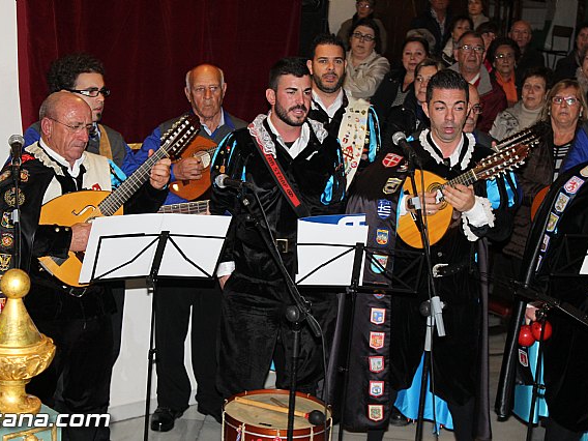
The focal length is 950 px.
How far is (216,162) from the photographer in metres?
5.20

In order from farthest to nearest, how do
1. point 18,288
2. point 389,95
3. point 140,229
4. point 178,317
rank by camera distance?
1. point 389,95
2. point 178,317
3. point 140,229
4. point 18,288

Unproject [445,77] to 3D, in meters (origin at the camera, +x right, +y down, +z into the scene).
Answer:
(0.81, -0.76, 5.04)

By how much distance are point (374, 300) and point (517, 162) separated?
1.06 metres

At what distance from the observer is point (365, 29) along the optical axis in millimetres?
8021

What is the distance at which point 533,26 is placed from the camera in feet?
43.7

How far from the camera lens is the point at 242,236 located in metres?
5.19

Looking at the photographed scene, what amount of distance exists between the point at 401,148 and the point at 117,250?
158cm

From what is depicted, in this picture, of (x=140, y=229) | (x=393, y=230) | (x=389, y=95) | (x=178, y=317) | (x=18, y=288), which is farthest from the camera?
(x=389, y=95)

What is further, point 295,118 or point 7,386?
point 295,118

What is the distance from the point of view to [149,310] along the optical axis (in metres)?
6.24

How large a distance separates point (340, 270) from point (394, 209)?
0.74m

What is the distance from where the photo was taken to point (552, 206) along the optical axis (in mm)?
5014

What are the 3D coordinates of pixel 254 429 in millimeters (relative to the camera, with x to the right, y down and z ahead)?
(-176, 922, 4186)

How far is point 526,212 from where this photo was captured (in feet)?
23.1

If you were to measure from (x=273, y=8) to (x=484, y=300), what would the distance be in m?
3.80

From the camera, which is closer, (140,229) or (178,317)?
(140,229)

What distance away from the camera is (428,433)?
611 centimetres

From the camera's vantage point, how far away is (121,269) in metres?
4.26

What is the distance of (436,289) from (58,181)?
6.65 ft

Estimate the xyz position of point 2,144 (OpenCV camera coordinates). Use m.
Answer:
(-1.71, -0.45, 5.53)

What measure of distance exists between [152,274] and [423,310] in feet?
4.01

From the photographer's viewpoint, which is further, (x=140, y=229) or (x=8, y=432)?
(x=140, y=229)
